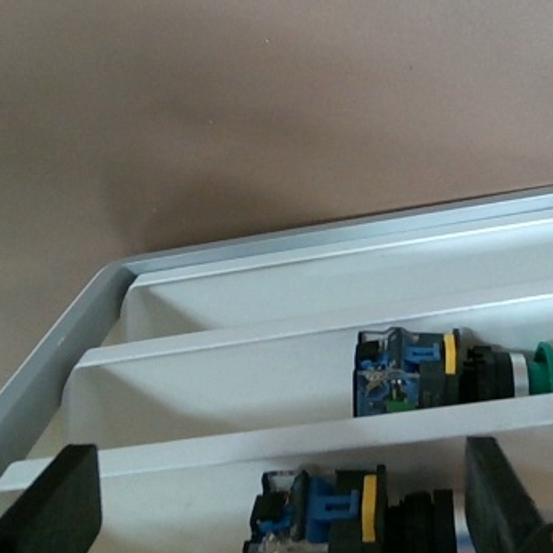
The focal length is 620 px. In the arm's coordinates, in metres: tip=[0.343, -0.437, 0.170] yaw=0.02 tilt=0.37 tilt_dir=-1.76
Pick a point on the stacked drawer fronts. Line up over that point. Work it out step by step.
Stacked drawer fronts: at (387, 423)
Where the gripper would land: (329, 196)
Offset right in the picture ≈ 0.027 m
Offset up in the picture ≈ -0.011 m
Picture right, in the arm's axes = (cos(yaw), sin(yaw)) = (cos(0.02), sin(0.02)) = (1.000, 0.020)
Picture up, in the arm's axes = (-sin(yaw), cos(yaw)) = (-0.020, 1.000)
Move = offset right × picture right + offset up × picture up = 0.027 × (1.000, 0.020) + (-0.011) × (-0.020, 1.000) = (0.027, -0.010) m
Target = tip + move = (0.343, -0.437) + (0.027, -0.010) = (0.370, -0.447) m
Distance to move = √(0.027² + (-0.010)²) = 0.029 m
Lined up before moving (within 0.02 m)? 0.029 ≥ 0.02, so no
